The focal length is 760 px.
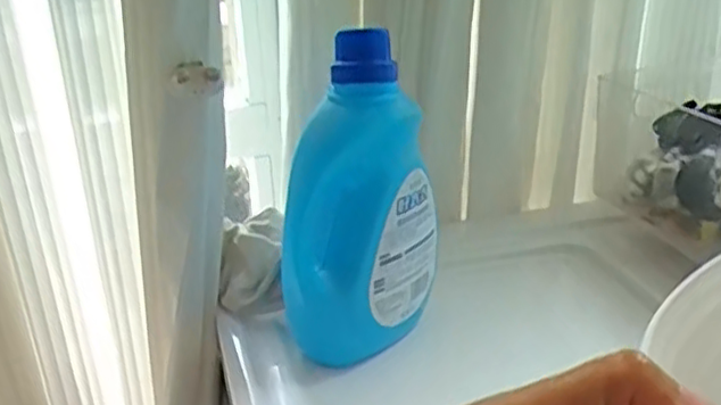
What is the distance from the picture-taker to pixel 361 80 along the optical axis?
63.6 centimetres

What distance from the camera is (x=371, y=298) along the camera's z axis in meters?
0.672

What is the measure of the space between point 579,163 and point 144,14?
1.949 ft

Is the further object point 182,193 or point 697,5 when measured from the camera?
point 697,5

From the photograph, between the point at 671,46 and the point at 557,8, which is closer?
the point at 557,8

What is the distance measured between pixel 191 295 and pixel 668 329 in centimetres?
55.9

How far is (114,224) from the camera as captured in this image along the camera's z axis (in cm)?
74.1

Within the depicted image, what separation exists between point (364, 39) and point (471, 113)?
0.972 ft

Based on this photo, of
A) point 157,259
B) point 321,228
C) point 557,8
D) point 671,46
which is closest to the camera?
point 321,228

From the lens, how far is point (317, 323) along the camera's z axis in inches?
26.77

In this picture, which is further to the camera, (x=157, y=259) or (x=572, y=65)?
(x=572, y=65)

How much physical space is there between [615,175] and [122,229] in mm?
597

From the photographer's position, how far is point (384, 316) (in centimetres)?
69.4

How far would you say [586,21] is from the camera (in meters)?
0.870

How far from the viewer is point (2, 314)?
862 mm

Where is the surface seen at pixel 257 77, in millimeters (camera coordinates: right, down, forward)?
(-127, -154, 938)

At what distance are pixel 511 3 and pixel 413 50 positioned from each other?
0.133m

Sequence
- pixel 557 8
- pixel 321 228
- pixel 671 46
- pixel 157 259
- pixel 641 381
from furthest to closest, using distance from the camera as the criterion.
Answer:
1. pixel 671 46
2. pixel 557 8
3. pixel 157 259
4. pixel 321 228
5. pixel 641 381

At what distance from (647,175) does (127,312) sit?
1.943 ft

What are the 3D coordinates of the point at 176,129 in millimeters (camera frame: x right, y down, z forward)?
(-153, -61, 631)

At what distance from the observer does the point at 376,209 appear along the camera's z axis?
2.159 feet

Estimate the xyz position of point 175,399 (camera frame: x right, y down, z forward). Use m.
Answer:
(-0.206, 0.220, 0.845)

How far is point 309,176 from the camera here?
0.614 meters
